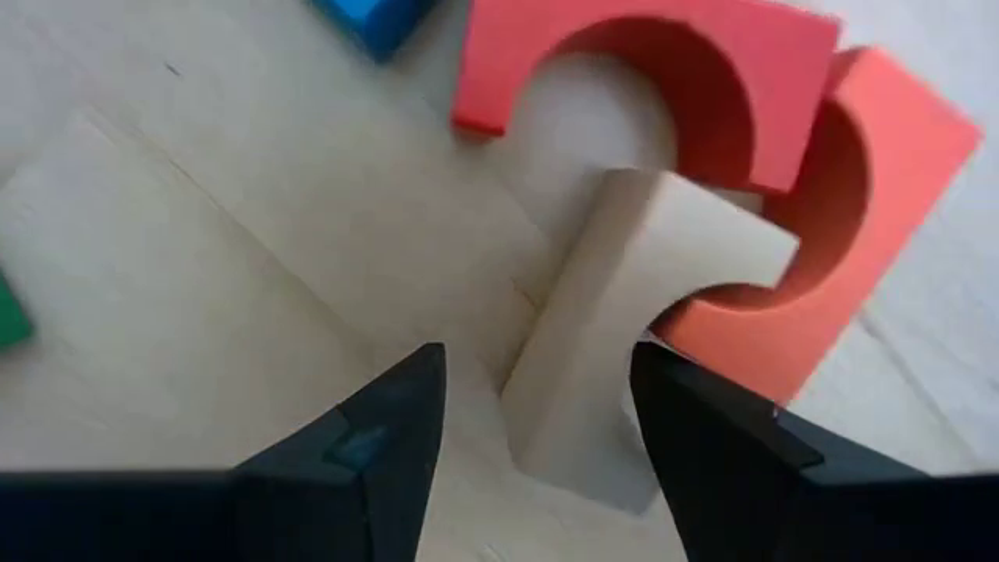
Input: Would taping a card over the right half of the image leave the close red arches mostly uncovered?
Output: no
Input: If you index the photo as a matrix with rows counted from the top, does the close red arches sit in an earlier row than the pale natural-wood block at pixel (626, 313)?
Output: yes
